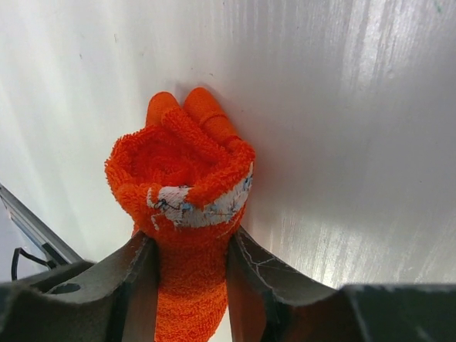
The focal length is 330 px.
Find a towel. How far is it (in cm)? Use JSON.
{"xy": [179, 165], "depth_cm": 13.3}
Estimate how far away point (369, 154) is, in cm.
10.3
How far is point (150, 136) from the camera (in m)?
0.137
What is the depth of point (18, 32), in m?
0.247
